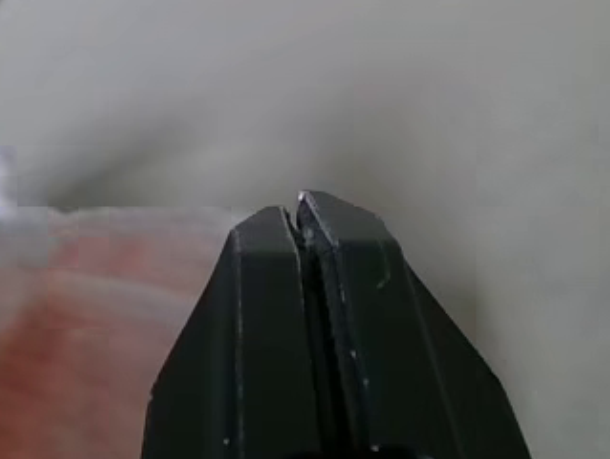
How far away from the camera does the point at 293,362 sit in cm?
6.6

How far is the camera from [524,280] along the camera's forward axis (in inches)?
6.97

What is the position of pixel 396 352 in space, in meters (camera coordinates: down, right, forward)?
(0.010, 0.008, 0.067)

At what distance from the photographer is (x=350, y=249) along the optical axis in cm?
7.7

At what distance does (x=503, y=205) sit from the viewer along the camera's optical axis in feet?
0.634

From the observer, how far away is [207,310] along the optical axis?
0.238 ft

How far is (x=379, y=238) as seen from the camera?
0.079 m

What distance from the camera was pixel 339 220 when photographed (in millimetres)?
83

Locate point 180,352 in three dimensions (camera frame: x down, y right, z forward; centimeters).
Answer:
(1.1, -1.1, 6.9)

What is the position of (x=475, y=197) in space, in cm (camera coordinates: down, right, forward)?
(-0.9, 4.3, 19.9)

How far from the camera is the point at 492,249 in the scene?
0.186 m

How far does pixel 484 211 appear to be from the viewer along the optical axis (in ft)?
0.640
